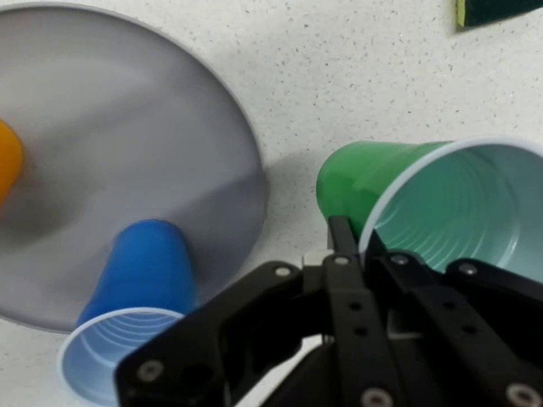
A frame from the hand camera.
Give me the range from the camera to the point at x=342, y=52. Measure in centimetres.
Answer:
approx. 30.8 cm
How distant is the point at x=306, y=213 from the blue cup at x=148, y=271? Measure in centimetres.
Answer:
approx. 15.3 cm
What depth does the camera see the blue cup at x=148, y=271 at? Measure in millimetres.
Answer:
approx. 267 mm
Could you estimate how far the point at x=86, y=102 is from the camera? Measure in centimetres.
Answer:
approx. 28.7 cm
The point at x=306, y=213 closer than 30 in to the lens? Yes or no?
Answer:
yes
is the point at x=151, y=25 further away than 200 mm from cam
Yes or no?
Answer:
yes
